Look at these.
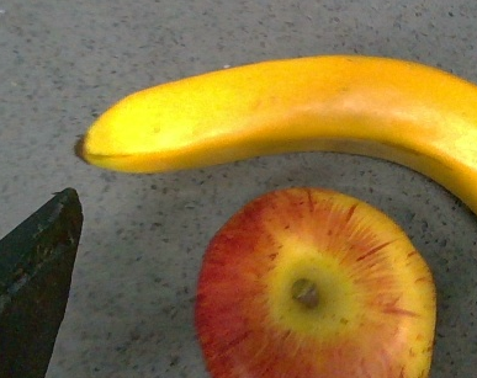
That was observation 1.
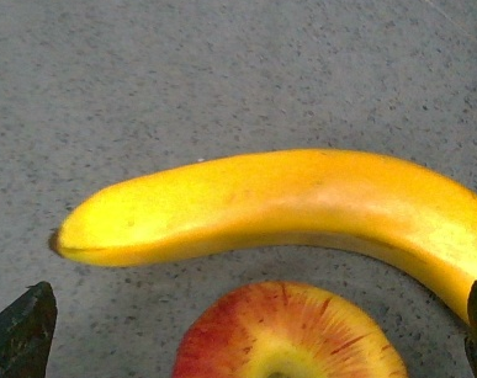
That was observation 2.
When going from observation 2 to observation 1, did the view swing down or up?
down
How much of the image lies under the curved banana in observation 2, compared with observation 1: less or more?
less
